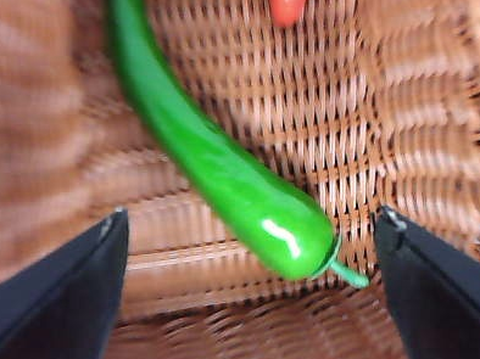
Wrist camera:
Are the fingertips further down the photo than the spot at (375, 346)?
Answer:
No.
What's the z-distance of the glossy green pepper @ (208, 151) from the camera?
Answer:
21.6 cm.
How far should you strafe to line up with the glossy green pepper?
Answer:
About 1.8 cm left, I think.
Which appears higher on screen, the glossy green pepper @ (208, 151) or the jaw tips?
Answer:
In the image, the glossy green pepper @ (208, 151) appears higher than the jaw tips.
